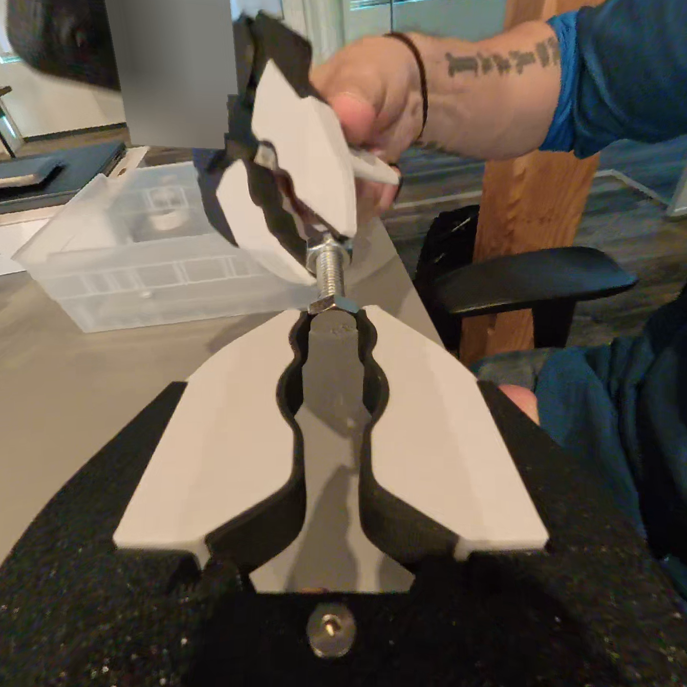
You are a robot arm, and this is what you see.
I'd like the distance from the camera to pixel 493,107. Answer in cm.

The image puts pixel 493,107 at a depth of 35 cm.

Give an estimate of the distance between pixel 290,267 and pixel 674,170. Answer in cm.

The direct distance between pixel 290,267 and pixel 674,170 works out to 292 cm.

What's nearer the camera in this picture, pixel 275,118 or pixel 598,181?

Comparing how far pixel 275,118 and pixel 598,181 are from the camera, the nearer is pixel 275,118.

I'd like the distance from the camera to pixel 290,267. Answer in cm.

The camera sees pixel 290,267 at a depth of 16 cm.

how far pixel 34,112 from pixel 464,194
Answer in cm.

The vector from pixel 34,112 to pixel 464,194 has a length of 472 cm.

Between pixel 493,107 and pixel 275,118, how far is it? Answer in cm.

The segment joining pixel 275,118 and pixel 493,107 has a length of 26 cm.

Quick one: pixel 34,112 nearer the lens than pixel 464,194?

No.

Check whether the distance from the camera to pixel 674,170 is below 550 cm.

Yes.

